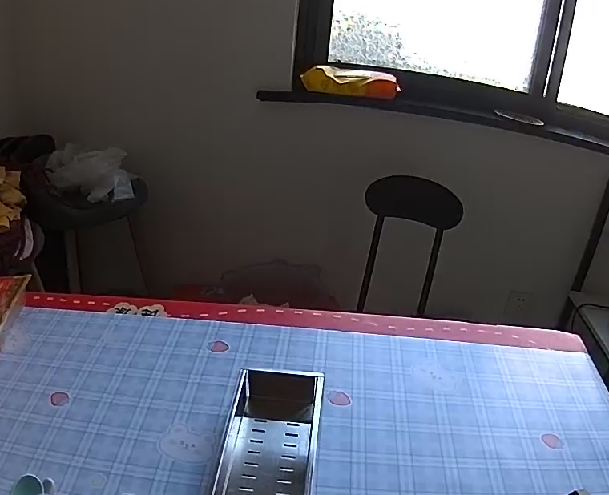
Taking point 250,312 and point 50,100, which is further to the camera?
point 50,100

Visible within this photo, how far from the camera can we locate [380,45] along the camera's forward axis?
1.35 meters

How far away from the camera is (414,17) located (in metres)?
1.30

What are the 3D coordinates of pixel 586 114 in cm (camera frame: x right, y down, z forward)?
(88.0, -47.7, 136.8)

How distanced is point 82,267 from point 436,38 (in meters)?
1.28

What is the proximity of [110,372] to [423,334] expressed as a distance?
44.4 cm

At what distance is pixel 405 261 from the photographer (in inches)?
57.88

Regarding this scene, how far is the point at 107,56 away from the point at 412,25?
857 millimetres

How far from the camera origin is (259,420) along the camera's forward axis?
53.5 centimetres

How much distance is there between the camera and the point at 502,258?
57.73 inches

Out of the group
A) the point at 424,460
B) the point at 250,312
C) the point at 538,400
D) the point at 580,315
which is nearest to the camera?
the point at 424,460

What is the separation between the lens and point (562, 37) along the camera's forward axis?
1.25 meters

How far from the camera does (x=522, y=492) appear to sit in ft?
1.46

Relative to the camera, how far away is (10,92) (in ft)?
4.17

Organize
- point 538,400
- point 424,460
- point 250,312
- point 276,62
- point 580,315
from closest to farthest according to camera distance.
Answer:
point 424,460 → point 538,400 → point 250,312 → point 276,62 → point 580,315

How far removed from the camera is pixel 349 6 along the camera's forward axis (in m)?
1.30

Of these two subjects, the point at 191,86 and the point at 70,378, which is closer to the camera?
the point at 70,378

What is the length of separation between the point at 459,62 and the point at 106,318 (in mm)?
1194

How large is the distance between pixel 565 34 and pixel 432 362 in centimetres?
118.7

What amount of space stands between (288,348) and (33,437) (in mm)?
356

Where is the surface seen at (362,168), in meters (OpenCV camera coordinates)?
(0.159, -0.225, 1.375)

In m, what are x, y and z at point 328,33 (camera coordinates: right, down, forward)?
(0.056, -0.615, 1.309)

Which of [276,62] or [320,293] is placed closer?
[276,62]
